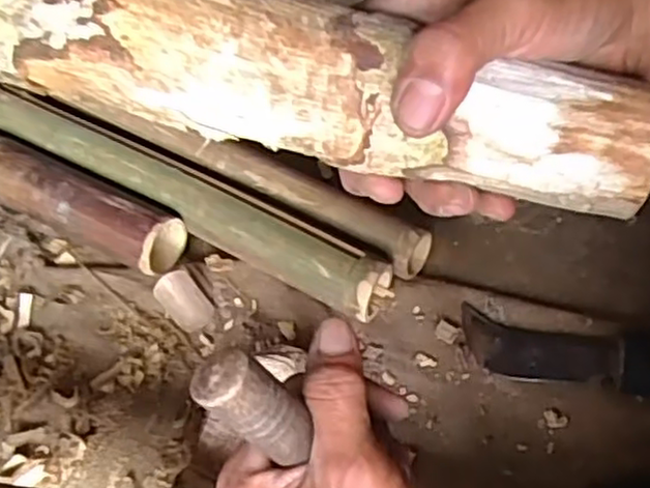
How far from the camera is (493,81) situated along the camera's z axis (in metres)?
0.268

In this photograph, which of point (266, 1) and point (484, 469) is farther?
point (484, 469)

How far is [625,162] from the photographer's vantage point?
0.267 metres

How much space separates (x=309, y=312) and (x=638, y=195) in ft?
1.240

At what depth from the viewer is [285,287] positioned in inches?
24.89

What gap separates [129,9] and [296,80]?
0.214 feet

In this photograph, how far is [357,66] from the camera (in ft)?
0.866

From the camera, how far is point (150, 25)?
10.57 inches

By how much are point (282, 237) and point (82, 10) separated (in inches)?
13.86

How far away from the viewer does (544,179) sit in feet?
0.907

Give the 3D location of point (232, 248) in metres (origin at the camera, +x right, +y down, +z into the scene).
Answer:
(-0.079, 0.003, 0.640)

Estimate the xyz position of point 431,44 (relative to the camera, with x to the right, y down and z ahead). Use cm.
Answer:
(3.8, -7.0, 24.7)

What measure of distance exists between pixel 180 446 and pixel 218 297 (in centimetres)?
13.4

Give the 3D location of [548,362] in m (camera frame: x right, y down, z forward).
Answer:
(0.184, 0.096, 0.574)

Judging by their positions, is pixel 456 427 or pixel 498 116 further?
pixel 456 427

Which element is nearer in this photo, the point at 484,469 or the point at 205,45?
the point at 205,45

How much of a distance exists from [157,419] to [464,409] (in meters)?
0.241

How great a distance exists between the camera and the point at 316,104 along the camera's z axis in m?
0.273

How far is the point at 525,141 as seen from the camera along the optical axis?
0.269 meters

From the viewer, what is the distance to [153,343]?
2.008ft

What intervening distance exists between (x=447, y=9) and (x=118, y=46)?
127 mm
